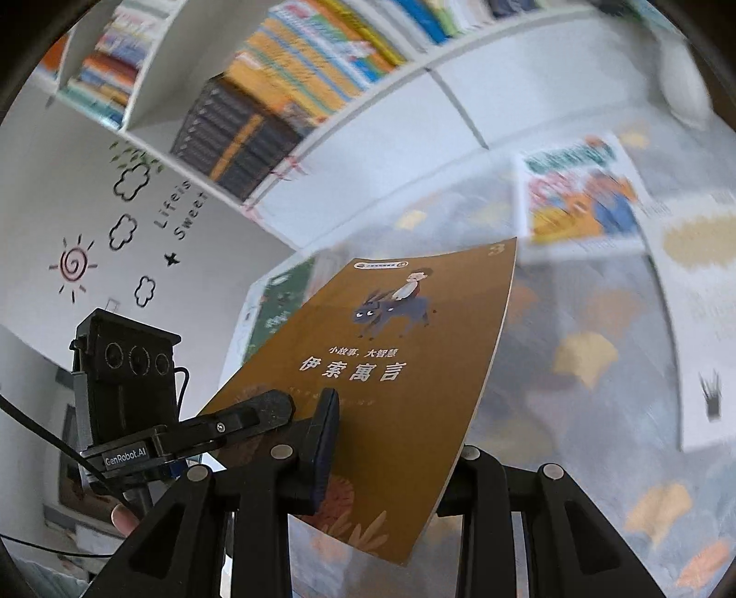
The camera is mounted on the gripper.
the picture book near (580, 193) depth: 22.2 centimeters
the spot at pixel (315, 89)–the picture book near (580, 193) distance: 43.8 centimeters
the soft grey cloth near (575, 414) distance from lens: 16.6 centimeters
